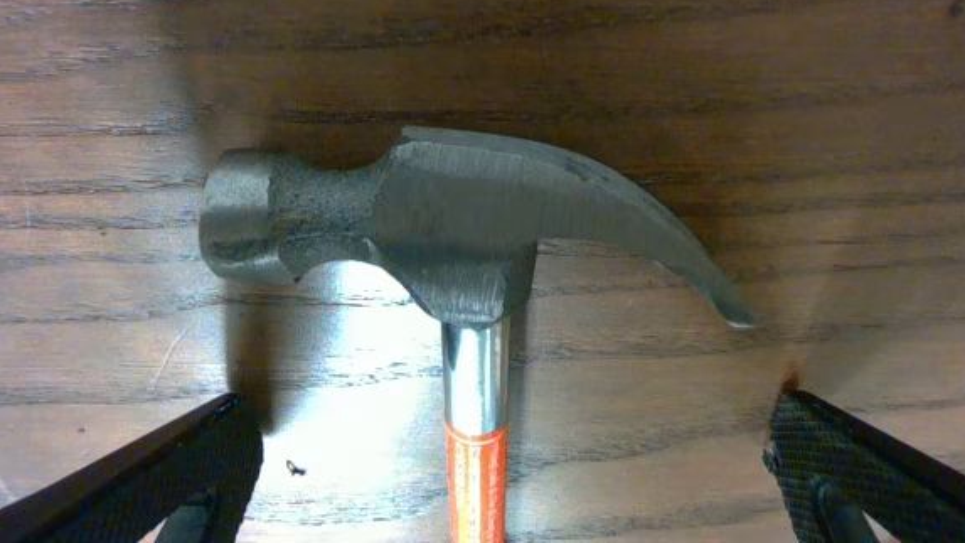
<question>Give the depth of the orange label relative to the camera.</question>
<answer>0.083 metres.</answer>
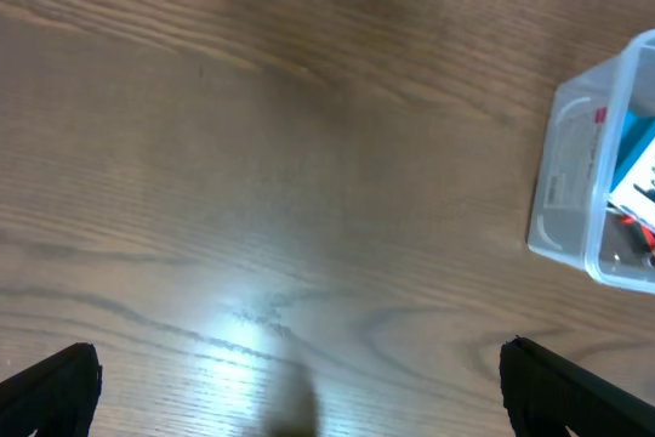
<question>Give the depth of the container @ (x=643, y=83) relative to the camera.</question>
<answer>0.348 metres.</answer>
